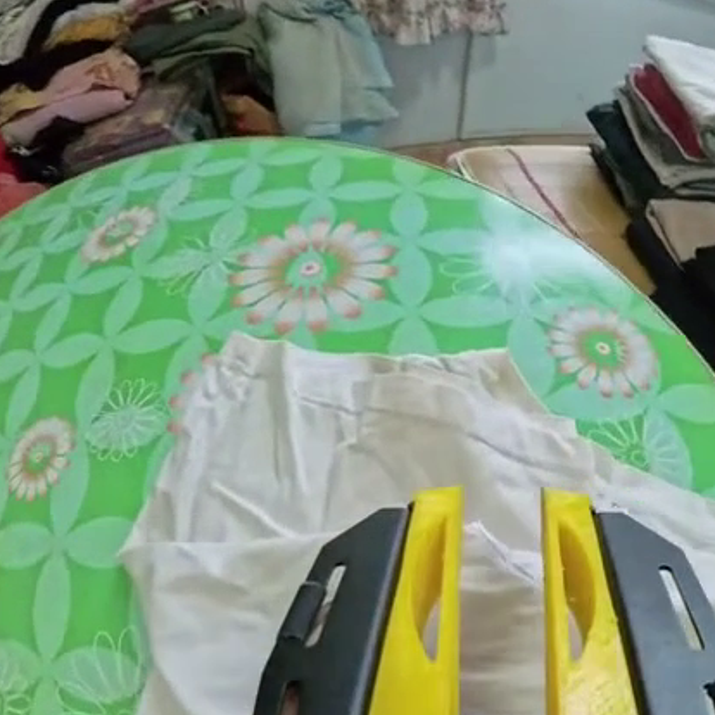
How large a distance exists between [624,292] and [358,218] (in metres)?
0.237

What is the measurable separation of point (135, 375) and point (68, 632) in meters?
0.187

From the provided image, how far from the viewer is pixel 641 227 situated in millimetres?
824

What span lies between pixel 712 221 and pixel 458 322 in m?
0.794

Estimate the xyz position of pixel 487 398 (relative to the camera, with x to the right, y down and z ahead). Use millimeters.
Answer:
(80, 24, 294)

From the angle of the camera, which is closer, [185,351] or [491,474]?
[491,474]

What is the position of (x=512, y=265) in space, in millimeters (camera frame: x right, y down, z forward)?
(121, -79, 387)

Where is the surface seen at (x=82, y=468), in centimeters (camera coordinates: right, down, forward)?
(-20.0, 6.5, 32.1)

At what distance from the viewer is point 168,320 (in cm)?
39.4

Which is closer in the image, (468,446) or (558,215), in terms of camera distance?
(468,446)

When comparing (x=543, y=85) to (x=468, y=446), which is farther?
(x=543, y=85)

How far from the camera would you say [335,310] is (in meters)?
0.372

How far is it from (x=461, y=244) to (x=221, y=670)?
357 millimetres

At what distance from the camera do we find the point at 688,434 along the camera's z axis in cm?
27.4

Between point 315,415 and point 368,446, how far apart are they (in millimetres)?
43

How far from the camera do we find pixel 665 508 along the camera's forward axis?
0.237 meters

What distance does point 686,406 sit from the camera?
28.7cm

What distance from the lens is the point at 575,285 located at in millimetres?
367

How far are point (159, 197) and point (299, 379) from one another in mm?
326

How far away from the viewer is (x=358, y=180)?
485mm

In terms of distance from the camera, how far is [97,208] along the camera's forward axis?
540 millimetres

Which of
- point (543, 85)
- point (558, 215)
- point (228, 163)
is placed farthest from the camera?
point (543, 85)

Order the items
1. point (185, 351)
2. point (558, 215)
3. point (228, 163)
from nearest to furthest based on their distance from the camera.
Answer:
point (185, 351) → point (228, 163) → point (558, 215)
